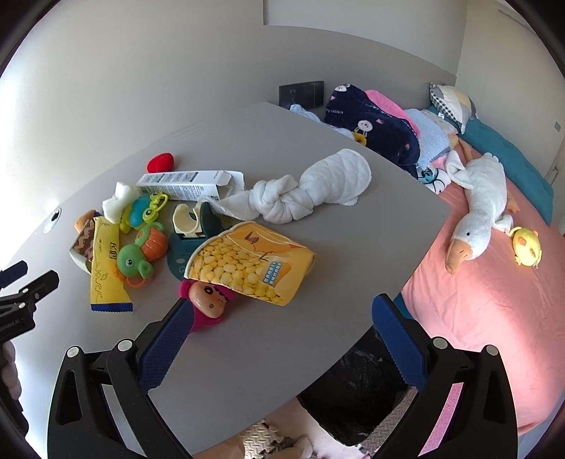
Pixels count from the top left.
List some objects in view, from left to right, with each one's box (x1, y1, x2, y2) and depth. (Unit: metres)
green orange turtle toy: [117, 222, 168, 287], 0.180 m
white cardboard box: [137, 171, 244, 201], 0.236 m
red plush object: [147, 153, 174, 173], 0.288 m
pink doll toy: [179, 279, 235, 333], 0.152 m
yellow corn snack bag: [184, 221, 315, 306], 0.162 m
white knotted towel: [204, 149, 371, 224], 0.234 m
black trash bag: [297, 327, 408, 446], 0.632 m

